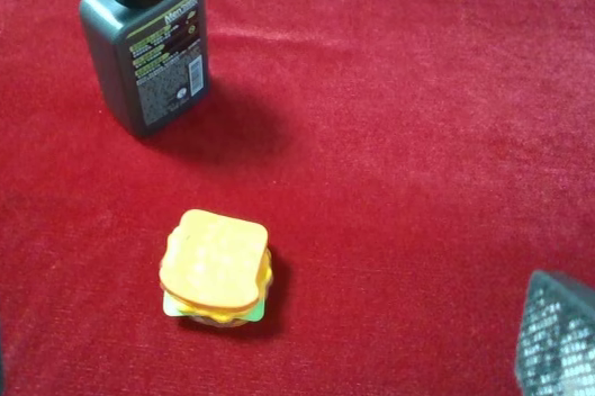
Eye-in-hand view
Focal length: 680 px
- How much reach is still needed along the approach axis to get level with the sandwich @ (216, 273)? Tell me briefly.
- 20.1cm.
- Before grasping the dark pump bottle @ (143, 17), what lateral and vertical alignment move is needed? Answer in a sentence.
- Jog 5.0cm to the left and 0.7cm up.
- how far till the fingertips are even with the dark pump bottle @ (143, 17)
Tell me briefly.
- 25.1cm along the approach axis.
